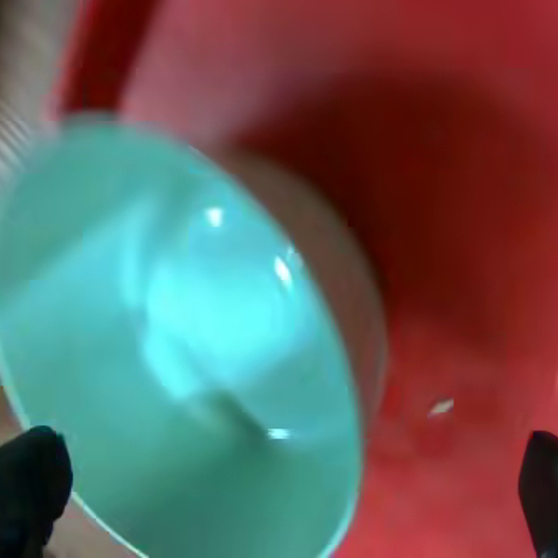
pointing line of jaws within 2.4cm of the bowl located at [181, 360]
Nope.
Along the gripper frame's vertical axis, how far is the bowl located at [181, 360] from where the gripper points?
Down by 3.6cm.
